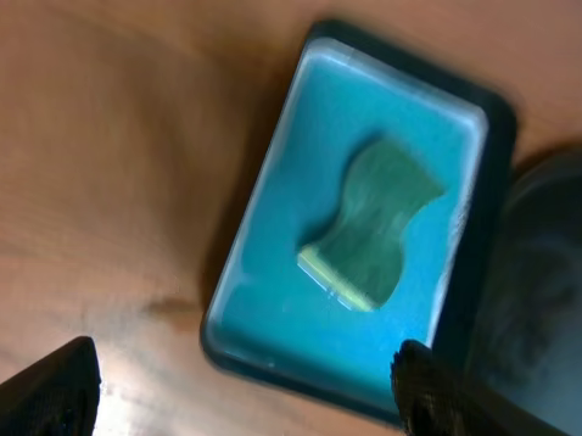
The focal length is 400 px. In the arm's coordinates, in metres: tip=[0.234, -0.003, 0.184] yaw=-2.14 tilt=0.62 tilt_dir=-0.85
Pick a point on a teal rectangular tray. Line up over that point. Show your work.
Teal rectangular tray: pixel (279, 219)
Where the gripper would land: (192, 301)
Error right in the picture ≈ 0.064 m
Error up in the picture ≈ 0.061 m
Picture right, in the arm's axes = (cos(yaw), sin(yaw)) = (cos(-2.14), sin(-2.14)) = (-0.539, -0.842)
Picture up, in the arm's axes = (-sin(yaw), cos(yaw)) = (0.842, -0.539)
Move = error right * picture right + error up * picture up = 0.064 * (-0.539, -0.842) + 0.061 * (0.842, -0.539) = (0.017, -0.087) m
Goal = tip + move = (0.234, -0.003) + (0.017, -0.087) = (0.251, -0.090) m
Length of the move = sqrt(0.017^2 + (-0.087)^2) = 0.089 m
Lined up already (within 0.02 m)? 0.089 >= 0.02, so no
